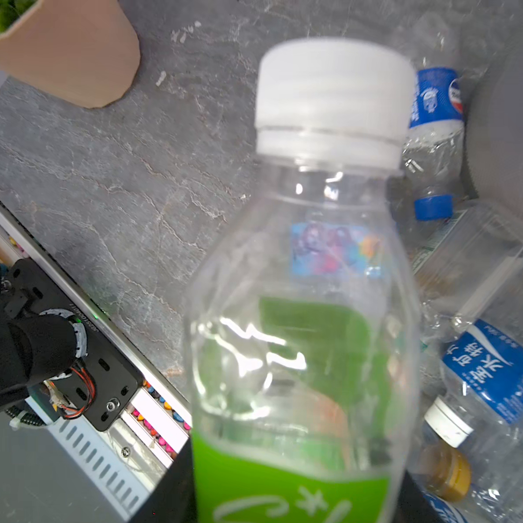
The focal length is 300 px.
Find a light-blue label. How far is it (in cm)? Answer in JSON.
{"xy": [491, 362], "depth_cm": 22.5}
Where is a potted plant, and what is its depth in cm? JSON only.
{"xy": [65, 45], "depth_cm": 25.1}
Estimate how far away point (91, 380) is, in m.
0.321
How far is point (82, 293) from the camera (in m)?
0.341
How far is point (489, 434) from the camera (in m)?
0.246
